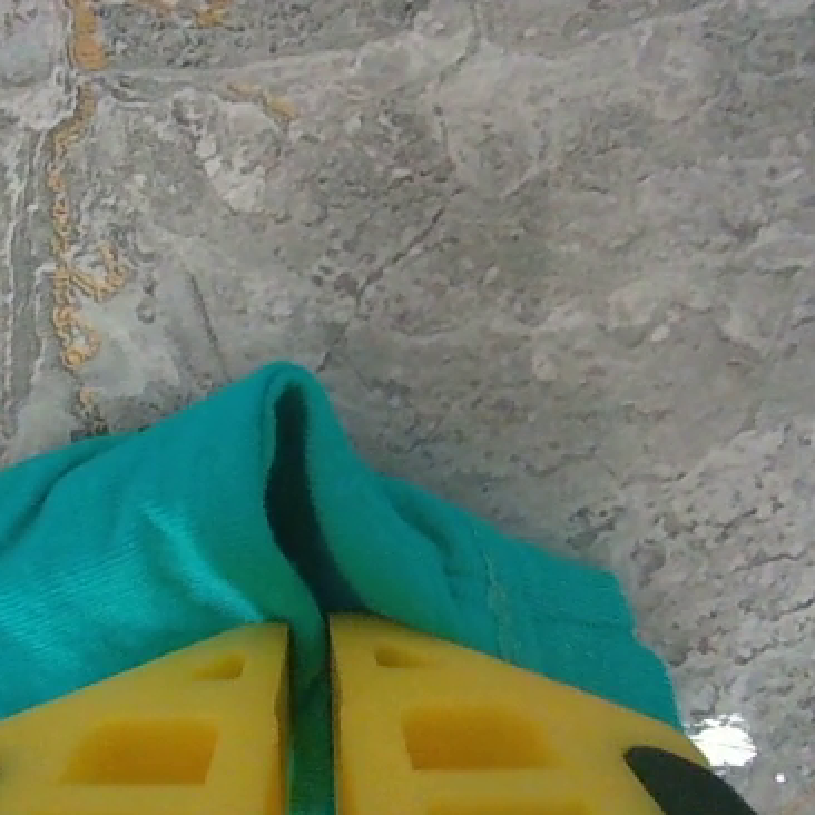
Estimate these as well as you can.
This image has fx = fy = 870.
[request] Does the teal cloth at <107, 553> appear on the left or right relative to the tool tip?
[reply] left
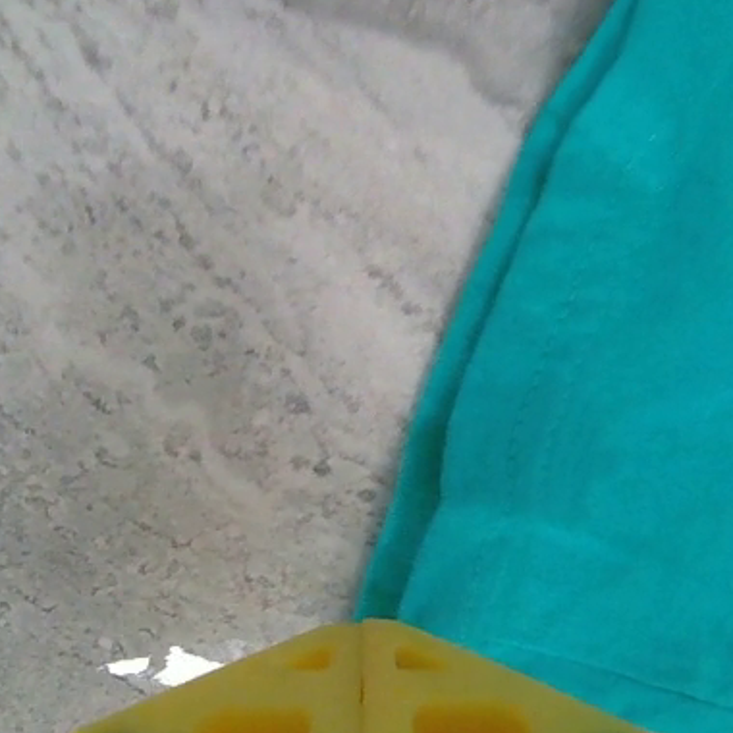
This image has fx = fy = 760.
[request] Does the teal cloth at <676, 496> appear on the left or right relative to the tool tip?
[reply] right
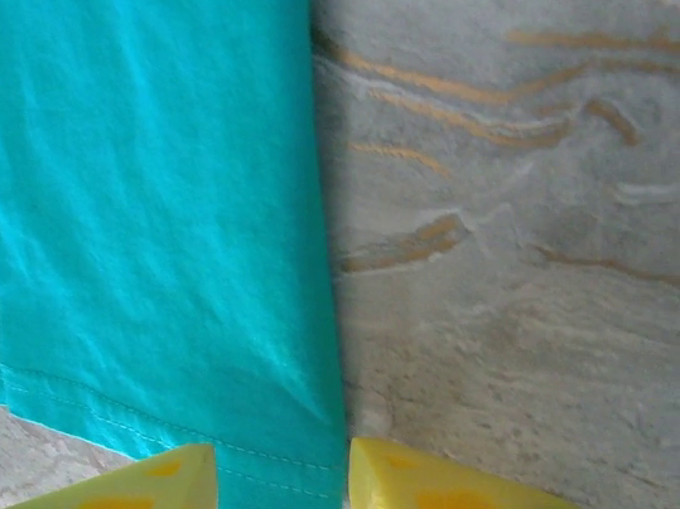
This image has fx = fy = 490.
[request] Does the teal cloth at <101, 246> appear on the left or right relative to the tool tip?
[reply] left
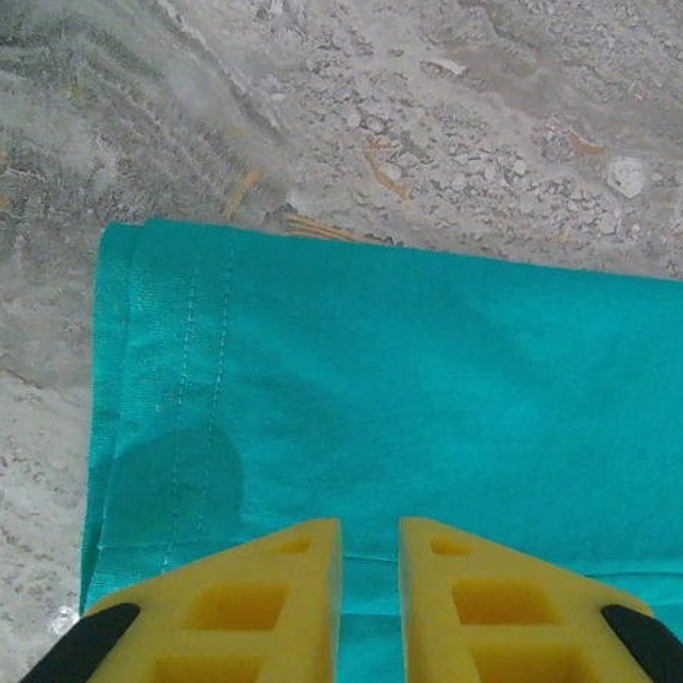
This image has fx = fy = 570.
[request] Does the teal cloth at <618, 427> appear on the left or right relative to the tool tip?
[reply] right
